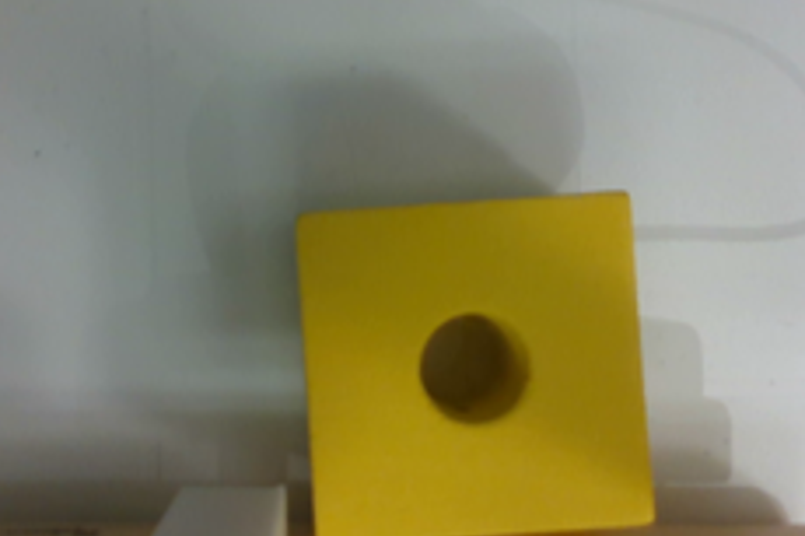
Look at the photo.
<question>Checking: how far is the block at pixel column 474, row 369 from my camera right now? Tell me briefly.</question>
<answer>The camera is separated from the block at pixel column 474, row 369 by 0.180 m.</answer>
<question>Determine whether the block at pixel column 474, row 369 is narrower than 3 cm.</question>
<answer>no</answer>
